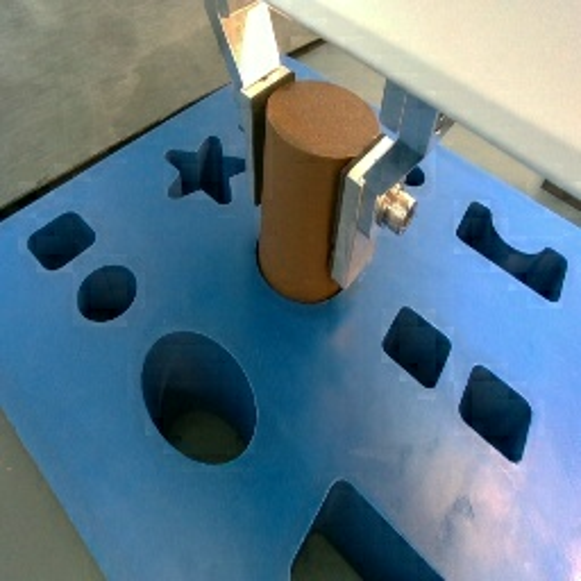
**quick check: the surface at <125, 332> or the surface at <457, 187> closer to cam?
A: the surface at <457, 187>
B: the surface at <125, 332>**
B

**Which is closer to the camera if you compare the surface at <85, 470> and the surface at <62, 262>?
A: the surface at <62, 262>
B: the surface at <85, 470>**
B

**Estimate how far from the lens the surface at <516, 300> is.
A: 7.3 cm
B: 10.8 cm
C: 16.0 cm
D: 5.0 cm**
C

